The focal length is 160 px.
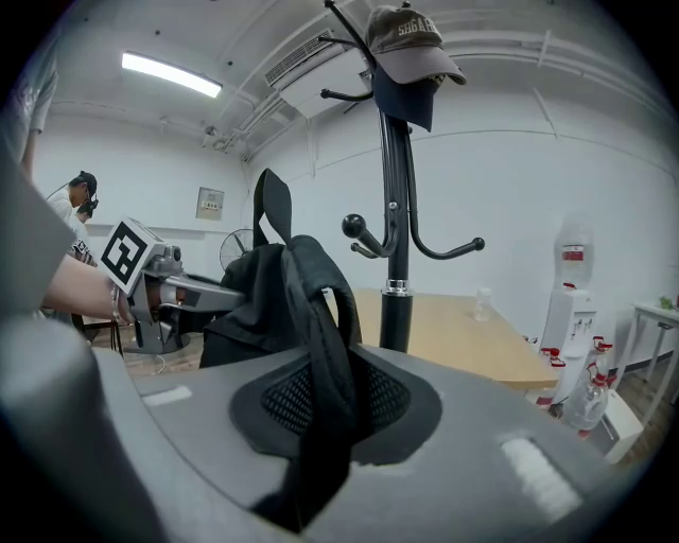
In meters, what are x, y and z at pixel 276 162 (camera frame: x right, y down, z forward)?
(-1.010, -1.668, 2.188)

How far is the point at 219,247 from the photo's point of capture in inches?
95.57

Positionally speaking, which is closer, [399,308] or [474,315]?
[399,308]

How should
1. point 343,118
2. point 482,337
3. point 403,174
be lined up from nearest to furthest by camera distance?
point 403,174
point 482,337
point 343,118

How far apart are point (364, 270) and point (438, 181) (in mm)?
1007

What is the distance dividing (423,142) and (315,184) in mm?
1229

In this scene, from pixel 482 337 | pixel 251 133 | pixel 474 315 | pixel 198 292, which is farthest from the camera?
pixel 251 133

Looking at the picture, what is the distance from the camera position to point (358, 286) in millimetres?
1535

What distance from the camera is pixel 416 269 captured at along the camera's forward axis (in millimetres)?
1233

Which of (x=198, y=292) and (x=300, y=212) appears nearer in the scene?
(x=198, y=292)

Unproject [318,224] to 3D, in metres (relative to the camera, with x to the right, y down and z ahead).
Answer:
(-0.239, -0.489, 1.758)

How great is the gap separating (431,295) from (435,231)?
0.497 meters

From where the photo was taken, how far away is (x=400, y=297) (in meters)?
0.223

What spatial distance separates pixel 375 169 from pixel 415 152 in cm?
40.3

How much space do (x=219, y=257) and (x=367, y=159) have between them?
108.39 inches

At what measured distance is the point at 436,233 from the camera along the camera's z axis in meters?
1.136

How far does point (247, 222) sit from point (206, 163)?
1326 millimetres

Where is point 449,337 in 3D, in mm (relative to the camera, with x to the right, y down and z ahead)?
(397, 255, 492)

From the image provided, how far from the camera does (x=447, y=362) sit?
361 millimetres

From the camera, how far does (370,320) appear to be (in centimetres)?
71.7

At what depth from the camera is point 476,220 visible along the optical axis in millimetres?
959

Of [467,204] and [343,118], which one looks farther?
[343,118]

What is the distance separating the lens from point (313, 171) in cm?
178.5
